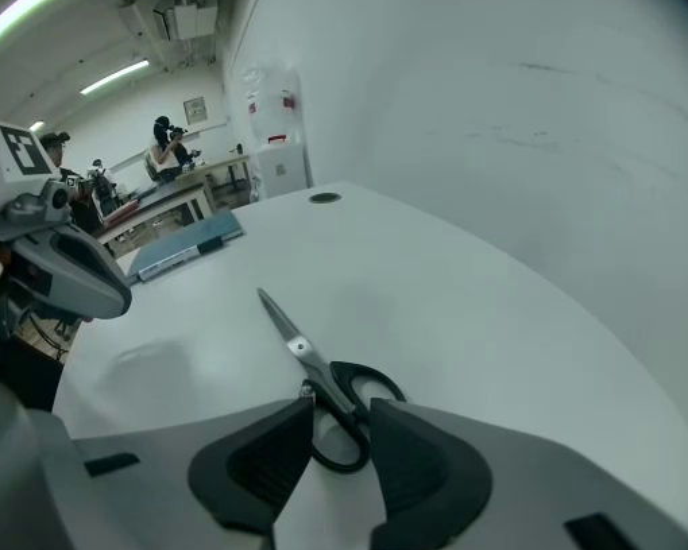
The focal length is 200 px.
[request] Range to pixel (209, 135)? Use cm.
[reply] 363.6 cm
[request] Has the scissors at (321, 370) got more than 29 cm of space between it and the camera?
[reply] no
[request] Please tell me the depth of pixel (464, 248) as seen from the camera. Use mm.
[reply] 252 mm
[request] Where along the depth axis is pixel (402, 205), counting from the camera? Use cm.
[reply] 37.8 cm
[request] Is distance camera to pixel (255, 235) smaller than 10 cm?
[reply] no
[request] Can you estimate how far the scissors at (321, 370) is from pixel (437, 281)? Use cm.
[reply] 14.9 cm
